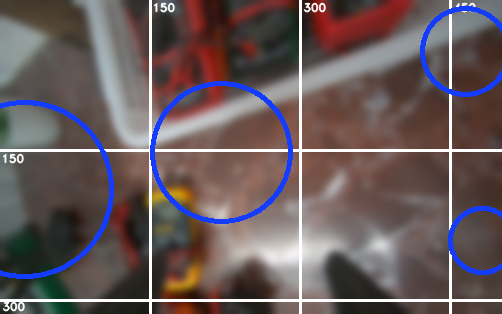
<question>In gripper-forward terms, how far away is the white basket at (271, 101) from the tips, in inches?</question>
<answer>3.2 in.</answer>
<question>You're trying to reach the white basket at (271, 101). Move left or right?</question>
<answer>Right.</answer>
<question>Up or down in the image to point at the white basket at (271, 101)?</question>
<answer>Up.</answer>
